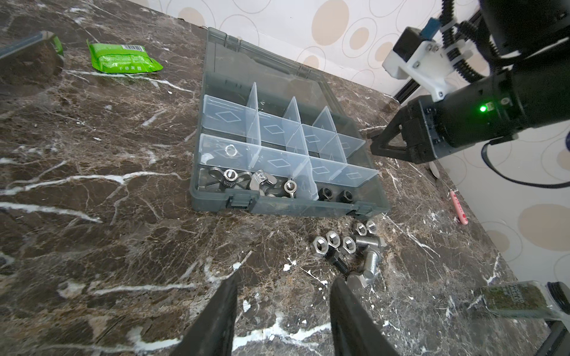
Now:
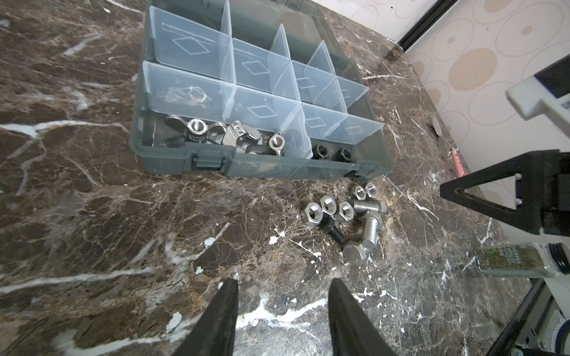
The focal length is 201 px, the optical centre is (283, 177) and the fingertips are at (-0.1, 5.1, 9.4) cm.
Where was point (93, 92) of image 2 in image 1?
[159, 150]
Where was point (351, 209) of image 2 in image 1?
[353, 243]
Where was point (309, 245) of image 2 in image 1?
[317, 273]
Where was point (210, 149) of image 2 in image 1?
[242, 193]
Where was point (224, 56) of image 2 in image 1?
[251, 122]
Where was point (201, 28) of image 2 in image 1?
[236, 106]
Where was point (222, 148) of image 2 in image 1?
[251, 192]
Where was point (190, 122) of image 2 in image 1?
[226, 171]
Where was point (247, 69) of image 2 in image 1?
[267, 130]
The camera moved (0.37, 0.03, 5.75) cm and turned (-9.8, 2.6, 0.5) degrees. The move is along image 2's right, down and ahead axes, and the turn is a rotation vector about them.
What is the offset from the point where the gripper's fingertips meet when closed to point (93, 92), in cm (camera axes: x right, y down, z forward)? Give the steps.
Same point in image 1: (159, 150)
Lens distortion: small
With the camera's turn undone = (159, 150) rotated by (9.8, -2.6, -0.5) degrees = (140, 114)
Disparity in x = 140 − 93 = 47 px
Pixels from centre = 140 − 283 = -143 px
Depth = (focal length × move right − pixels from centre × move ahead) / disparity = (201 × 0.37 − (-143) × 5.75) / 47 = (74.37 − (-822.25)) / 47 = 896.62 / 47 = 19.1 cm
Right of the camera ≈ -18.2 cm
Down from the camera ≈ -7.6 cm
Offset = (right, down, depth) − fingertips = (-18.2, -7.6, 19.1) − (-0.1, 5.1, 9.4) = (-18.1, -12.7, 9.7) cm
Between the fingers? no
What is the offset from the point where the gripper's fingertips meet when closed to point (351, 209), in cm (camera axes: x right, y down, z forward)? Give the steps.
Same point in image 1: (353, 243)
Lens distortion: small
With the camera's turn undone = (353, 243) rotated by (9.8, -2.6, -0.5) degrees = (341, 205)
Disparity in x = 341 − 351 = -10 px
Pixels from centre = 341 − 283 = 58 px
Depth = (focal length × move right − pixels from centre × move ahead) / disparity = (201 × 0.37 − 58 × 5.75) / (-10) = (74.37 − 333.5) / (-10) = -259.13 / (-10) = 25.9 cm
Right of the camera ≈ 8.8 cm
Down from the camera ≈ 3.9 cm
Offset = (right, down, depth) − fingertips = (8.8, 3.9, 25.9) − (-0.1, 5.1, 9.4) = (8.9, -1.2, 16.5) cm
Between the fingers? no
